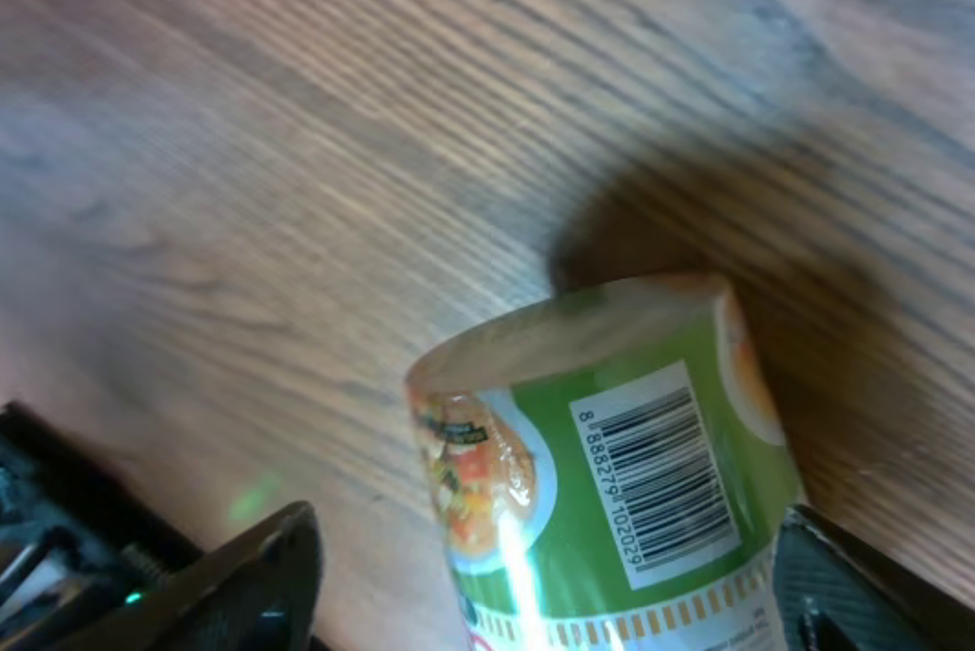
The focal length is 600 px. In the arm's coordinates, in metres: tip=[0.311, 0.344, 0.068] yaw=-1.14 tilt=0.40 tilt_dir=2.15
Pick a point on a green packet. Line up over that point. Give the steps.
Green packet: at (613, 475)
Going straight down, the gripper lands at: (556, 511)
Gap right in the image ≈ 0.007 m
Gap up in the image ≈ 0.007 m
Image right, in the arm's axes = (cos(yaw), sin(yaw)) = (cos(-1.14), sin(-1.14)) = (0.418, -0.909)
Image up, in the arm's axes = (-sin(yaw), cos(yaw)) = (0.909, 0.418)
Move = gap right × image right + gap up × image up = 0.007 × (0.418, -0.909) + 0.007 × (0.909, 0.418) = (0.009, -0.003) m
Goal = tip + move = (0.311, 0.344) + (0.009, -0.003) = (0.320, 0.341) m
Length of the move = √(0.009² + (-0.003)²) = 0.009 m
Lined up already (within 0.02 m)? 0.009 < 0.02, so yes
